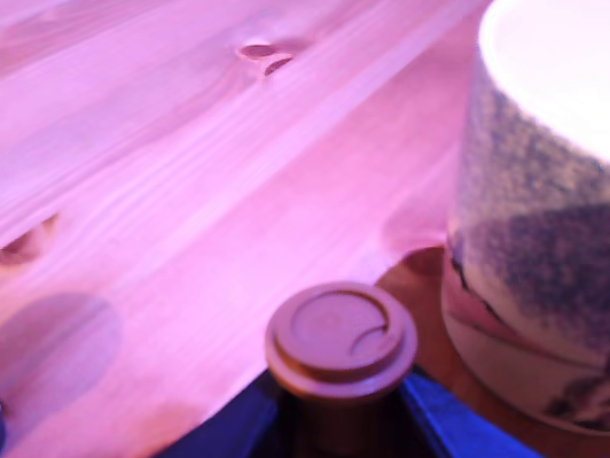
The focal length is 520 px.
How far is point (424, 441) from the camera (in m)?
0.09
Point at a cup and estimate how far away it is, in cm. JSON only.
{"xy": [563, 280], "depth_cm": 9.1}
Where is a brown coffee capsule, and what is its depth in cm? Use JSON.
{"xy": [342, 338], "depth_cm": 9.5}
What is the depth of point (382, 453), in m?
0.12
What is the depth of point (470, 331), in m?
0.13
